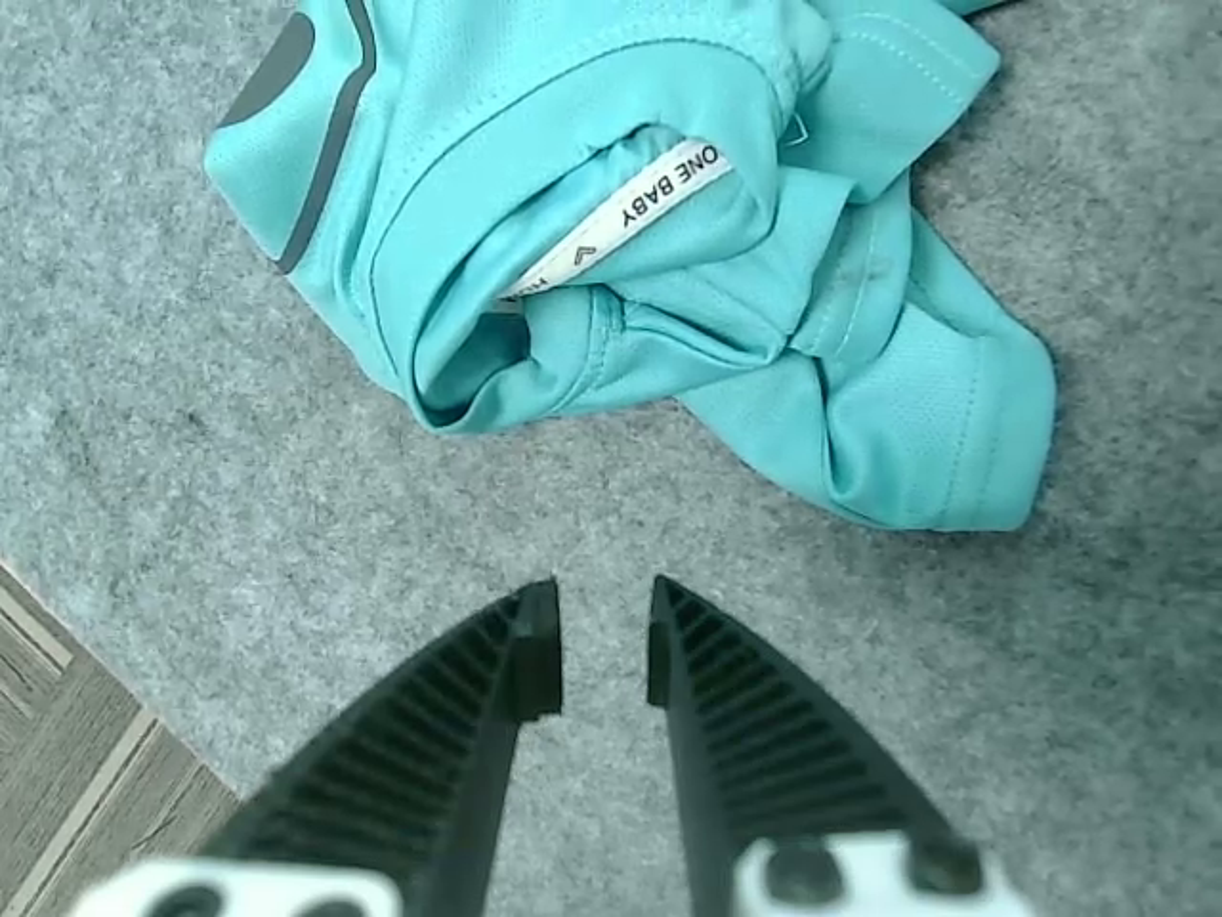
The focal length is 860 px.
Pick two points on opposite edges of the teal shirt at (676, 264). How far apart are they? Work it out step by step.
True size ≈ 16.4 cm
Edges: (279, 264), (961, 264)
Size in the image = 961 - 279 = 682 px
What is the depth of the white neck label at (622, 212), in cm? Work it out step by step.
True size ≈ 5.2 cm
Edges: (501, 297), (715, 149)
Size in the image = √((715 - 501)² + (297 - 149)²) = 260 px
Distance from the camera = focal length × true size / size in the image = 860 × 5.2 / 260 = 17.2 cm
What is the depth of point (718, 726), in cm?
10.3
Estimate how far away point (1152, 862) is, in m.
0.20
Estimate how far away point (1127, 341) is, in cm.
19.8
